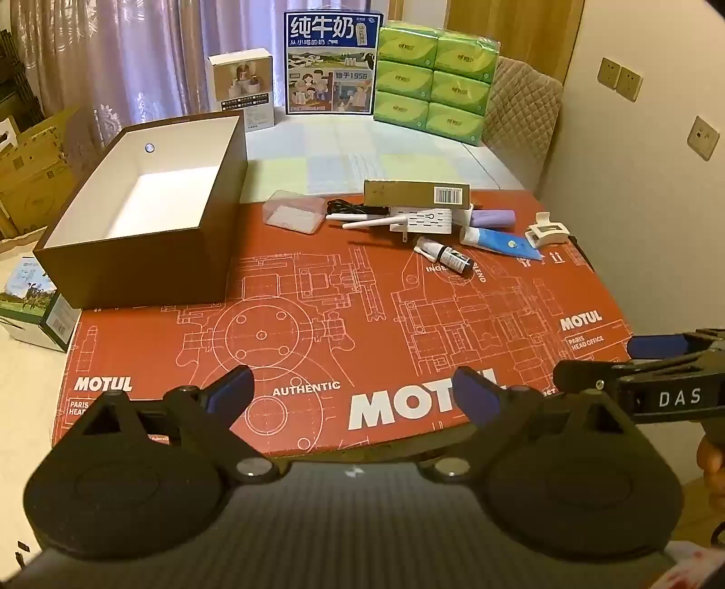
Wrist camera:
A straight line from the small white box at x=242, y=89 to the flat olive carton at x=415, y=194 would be 19 in long.
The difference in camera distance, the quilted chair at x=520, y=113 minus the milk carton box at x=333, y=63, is 8 in.
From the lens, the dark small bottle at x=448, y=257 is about 17 in away.
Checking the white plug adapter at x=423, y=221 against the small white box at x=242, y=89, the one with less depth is the white plug adapter.
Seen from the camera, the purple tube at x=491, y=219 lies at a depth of 20 in.
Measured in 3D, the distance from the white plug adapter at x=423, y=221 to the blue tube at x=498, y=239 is 5 in.
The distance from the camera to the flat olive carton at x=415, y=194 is 17 in.
